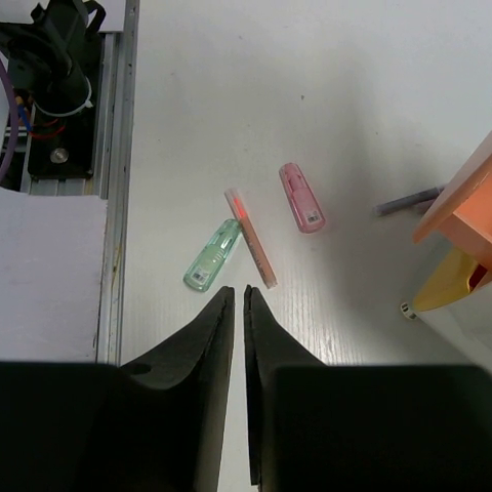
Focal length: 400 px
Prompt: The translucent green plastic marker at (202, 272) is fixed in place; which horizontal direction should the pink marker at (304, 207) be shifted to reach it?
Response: left

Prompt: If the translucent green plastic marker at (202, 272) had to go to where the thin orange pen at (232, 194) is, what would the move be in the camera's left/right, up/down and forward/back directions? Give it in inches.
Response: right: 1.1 in / up: 3.4 in / forward: 1.4 in

